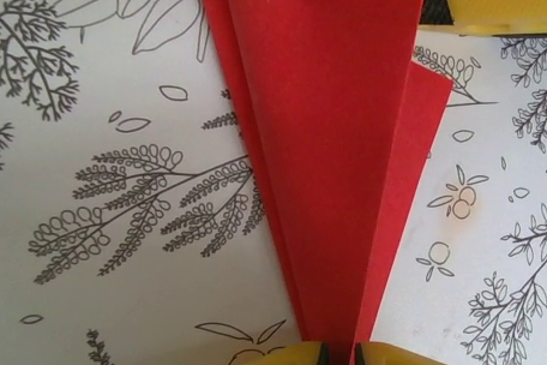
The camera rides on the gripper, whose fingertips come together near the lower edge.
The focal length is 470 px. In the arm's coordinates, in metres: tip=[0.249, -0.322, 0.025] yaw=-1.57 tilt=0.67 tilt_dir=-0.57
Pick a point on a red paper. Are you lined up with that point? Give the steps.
Red paper: pixel (336, 132)
Spot straight below the gripper: (337, 358)
Offset right in the image ≈ -0.003 m
Offset up in the image ≈ 0.044 m
Image right, in the arm's axes = (cos(yaw), sin(yaw)) = (cos(-1.57), sin(-1.57)) = (0.001, -1.000)
Image up, in the arm's axes = (-sin(yaw), cos(yaw)) = (1.000, 0.001)
Move = offset right · image right + offset up · image up = -0.003 · (0.001, -1.000) + 0.044 · (1.000, 0.001) = (0.044, 0.003) m
Target = tip + move = (0.249, -0.322) + (0.044, 0.003) = (0.293, -0.319) m
Length of the move = √(0.044² + 0.003²) = 0.044 m
Lined up (within 0.02 m)? 0.044 ≥ 0.02, so no
